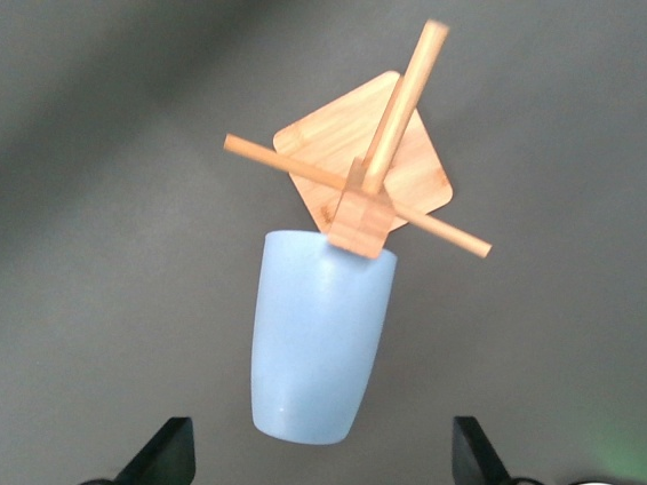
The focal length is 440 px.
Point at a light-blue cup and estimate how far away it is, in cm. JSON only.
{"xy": [324, 294], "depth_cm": 22.2}
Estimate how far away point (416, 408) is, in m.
0.612
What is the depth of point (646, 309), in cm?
55.6
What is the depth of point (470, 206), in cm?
52.9
